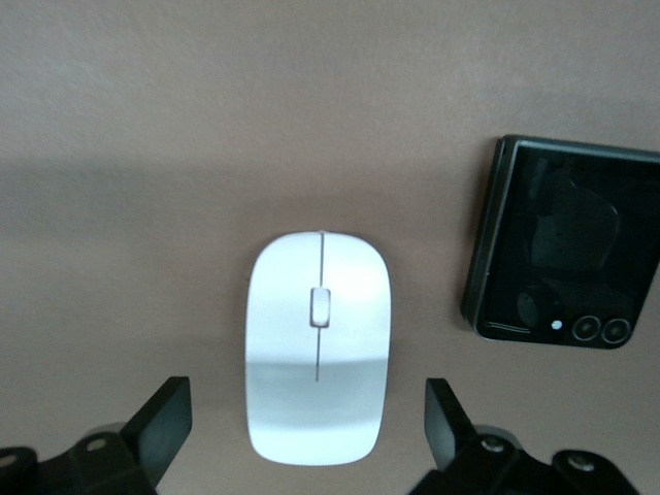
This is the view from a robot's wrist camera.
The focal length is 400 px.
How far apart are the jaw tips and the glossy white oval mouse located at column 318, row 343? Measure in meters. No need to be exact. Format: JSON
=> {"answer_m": 0.03}
